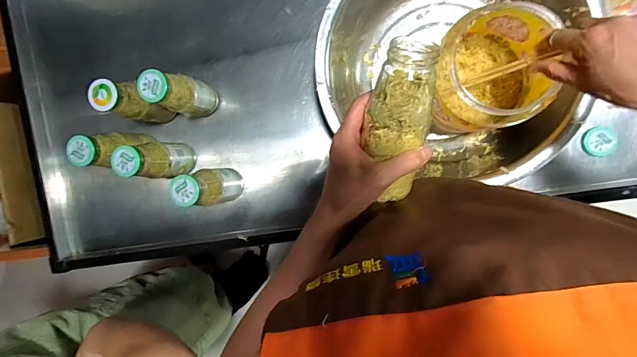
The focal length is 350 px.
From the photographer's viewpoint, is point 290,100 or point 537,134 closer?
point 537,134

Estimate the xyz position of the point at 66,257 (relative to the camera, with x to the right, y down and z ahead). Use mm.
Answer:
(-533, 166, 734)

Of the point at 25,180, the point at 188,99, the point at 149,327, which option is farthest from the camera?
the point at 25,180

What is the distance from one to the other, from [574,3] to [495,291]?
19.41 inches

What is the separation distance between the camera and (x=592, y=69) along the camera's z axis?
31.5cm

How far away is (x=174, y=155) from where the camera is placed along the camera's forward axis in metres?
0.626

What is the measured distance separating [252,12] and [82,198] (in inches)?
20.66

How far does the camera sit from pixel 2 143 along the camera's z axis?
0.685 m

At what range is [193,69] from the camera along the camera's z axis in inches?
25.82

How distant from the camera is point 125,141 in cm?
61.0

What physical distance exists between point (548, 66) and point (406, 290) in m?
0.307

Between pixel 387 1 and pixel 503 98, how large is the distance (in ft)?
0.831

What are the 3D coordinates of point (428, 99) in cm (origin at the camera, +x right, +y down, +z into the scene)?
(10.1, -7.3, 31.7)

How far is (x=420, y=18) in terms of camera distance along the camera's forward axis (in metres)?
0.615

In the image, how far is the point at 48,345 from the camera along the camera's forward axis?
0.540 meters

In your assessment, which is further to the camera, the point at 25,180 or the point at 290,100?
the point at 25,180

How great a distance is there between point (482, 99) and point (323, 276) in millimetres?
409

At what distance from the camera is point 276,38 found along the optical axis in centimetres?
65.1

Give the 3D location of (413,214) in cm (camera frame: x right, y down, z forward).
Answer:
(8.1, 3.0, 29.5)

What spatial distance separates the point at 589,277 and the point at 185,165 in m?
0.621

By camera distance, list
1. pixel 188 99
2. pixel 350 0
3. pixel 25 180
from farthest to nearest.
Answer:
pixel 25 180 > pixel 188 99 > pixel 350 0

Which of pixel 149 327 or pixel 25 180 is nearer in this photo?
pixel 149 327

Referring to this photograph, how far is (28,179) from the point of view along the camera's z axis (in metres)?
0.731
